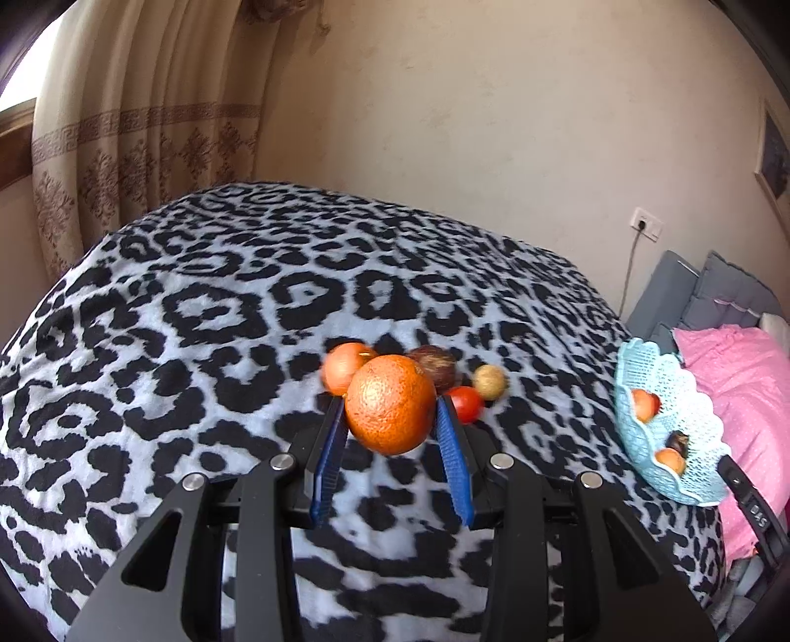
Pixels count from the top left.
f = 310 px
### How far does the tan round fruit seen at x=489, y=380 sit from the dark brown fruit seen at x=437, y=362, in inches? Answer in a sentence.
The 3D distance between the dark brown fruit seen at x=437, y=362 and the tan round fruit seen at x=489, y=380 comes to 1.7 inches.

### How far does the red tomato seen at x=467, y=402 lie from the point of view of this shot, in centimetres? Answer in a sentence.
Measured from the camera, the red tomato seen at x=467, y=402 is 19.4 centimetres away.

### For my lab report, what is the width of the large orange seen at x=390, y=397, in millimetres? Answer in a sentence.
For the large orange seen at x=390, y=397, the width is 33 millimetres.

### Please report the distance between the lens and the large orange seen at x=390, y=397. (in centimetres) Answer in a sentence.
The large orange seen at x=390, y=397 lies at roughly 10.5 centimetres from the camera.

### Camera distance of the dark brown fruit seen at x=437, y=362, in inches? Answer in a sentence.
The z-distance from the camera to the dark brown fruit seen at x=437, y=362 is 8.5 inches.

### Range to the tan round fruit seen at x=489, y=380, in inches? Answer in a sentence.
In this image, the depth of the tan round fruit seen at x=489, y=380 is roughly 8.6 inches.

